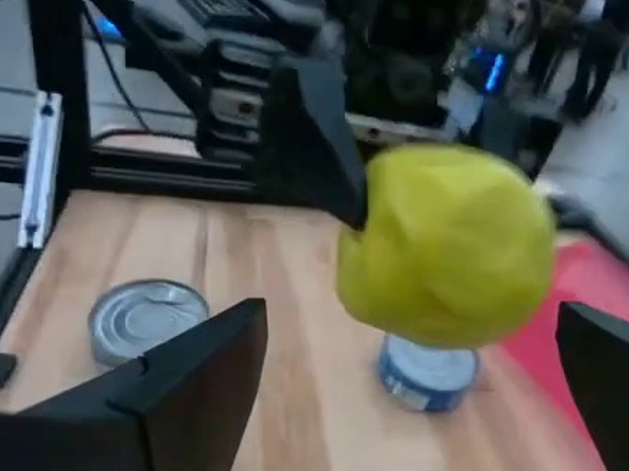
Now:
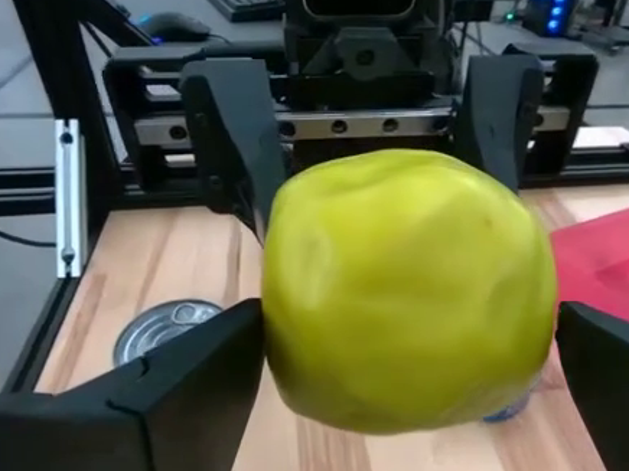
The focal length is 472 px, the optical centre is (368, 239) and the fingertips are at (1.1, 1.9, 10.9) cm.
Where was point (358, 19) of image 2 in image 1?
[402, 53]
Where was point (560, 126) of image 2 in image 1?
[529, 166]
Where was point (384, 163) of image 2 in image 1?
[450, 156]
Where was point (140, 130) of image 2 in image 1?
[214, 100]
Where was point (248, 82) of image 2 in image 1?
[328, 81]
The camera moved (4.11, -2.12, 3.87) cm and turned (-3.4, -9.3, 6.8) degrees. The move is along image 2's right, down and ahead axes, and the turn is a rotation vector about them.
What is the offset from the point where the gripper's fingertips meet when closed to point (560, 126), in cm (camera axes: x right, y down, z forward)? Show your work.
In image 1: (529, 166)
Lens distortion: small
Corrected for the turn = (529, 166) rotated by (3.4, 9.3, -6.8) degrees = (610, 106)
Shift in x = 610 − 560 = 50 px
Pixels from centre = 610 − 368 = 242 px
Depth = (focal length × move right − pixels from centre × move ahead) ÷ shift = (472 × 4.11 − 242 × 3.87) ÷ 50 = (1939.92 − 936.54) ÷ 50 = 1003.38 ÷ 50 = 20.1 cm
Right of the camera = (x − centre x) × depth ÷ focal length = (560 − 368) × 20.1 ÷ 472 = 8.2 cm
Down from the camera = (y − centre y) × depth ÷ focal length = (126 − 239) × 20.1 ÷ 472 = -4.8 cm
From the fingertips = (right, down, depth) − fingertips = (8.2, -4.8, 20.1) − (1.1, 1.9, 10.9) = (7.1, -6.7, 9.2) cm
Would the fingertips close on that exact spot? no
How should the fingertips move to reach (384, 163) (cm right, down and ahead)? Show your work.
In image 1: (450, 156)
Lens distortion: small
Corrected for the turn = (450, 156) rotated by (3.4, 9.3, -6.8) degrees = (521, 108)
Shift in x = 521 − 384 = 137 px
Pixels from centre = 521 − 368 = 153 px
Depth = (focal length × move right − pixels from centre × move ahead) ÷ shift = (472 × 4.11 − 153 × 3.87) ÷ 137 = (1939.92 − 592.11) ÷ 137 = 1347.81 ÷ 137 = 9.8 cm
Right of the camera = (x − centre x) × depth ÷ focal length = (384 − 368) × 9.8 ÷ 472 = 0.3 cm
Down from the camera = (y − centre y) × depth ÷ focal length = (163 − 239) × 9.8 ÷ 472 = -1.6 cm
From the fingertips = (right, down, depth) − fingertips = (0.3, -1.6, 9.8) − (1.1, 1.9, 10.9) = (-0.8, -3.5, -1.1) cm
Would the fingertips close on that exact spot? no
